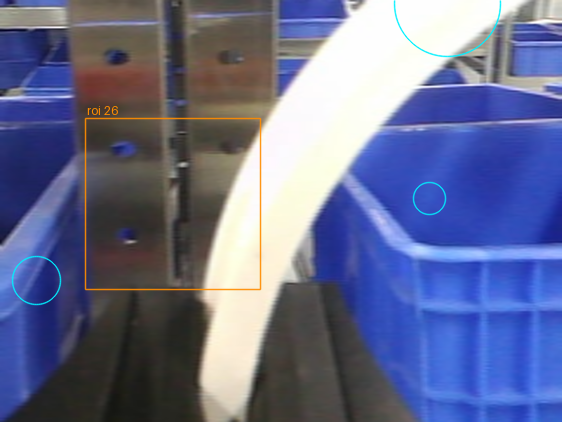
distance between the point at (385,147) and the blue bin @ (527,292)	42.3 centimeters.
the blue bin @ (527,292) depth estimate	35.0 centimeters.
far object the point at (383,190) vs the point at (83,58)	The point at (383,190).
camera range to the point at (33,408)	8.3 centimeters.
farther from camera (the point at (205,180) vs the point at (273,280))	The point at (205,180).
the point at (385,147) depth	76.1 centimeters.
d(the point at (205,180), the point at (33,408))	32.2 centimeters.
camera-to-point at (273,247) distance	10.0 centimeters.
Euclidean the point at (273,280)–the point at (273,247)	0.4 centimeters.
